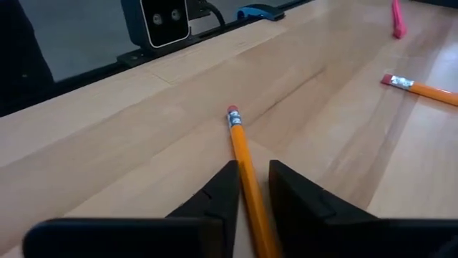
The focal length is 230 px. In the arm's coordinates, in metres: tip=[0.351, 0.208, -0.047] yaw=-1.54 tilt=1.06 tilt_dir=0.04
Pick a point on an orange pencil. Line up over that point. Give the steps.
Orange pencil: pixel (247, 168)
Going straight down, the gripper lands at: (252, 170)
Offset right in the picture: about -0.003 m
Offset up in the picture: about -0.002 m
Picture right, in the arm's axes = (cos(yaw), sin(yaw)) = (cos(-1.54), sin(-1.54)) = (0.031, -1.000)
Picture up, in the arm's axes = (-sin(yaw), cos(yaw)) = (1.000, 0.031)
Move = offset right * picture right + offset up * picture up = -0.003 * (0.031, -1.000) + (-0.002) * (1.000, 0.031) = (-0.002, 0.003) m
Target = tip + move = (0.351, 0.208) + (-0.002, 0.003) = (0.349, 0.211) m
Length of the move = sqrt((-0.002)^2 + 0.003^2) = 0.004 m
Already lined up (within 0.02 m)? 0.004 < 0.02, so yes
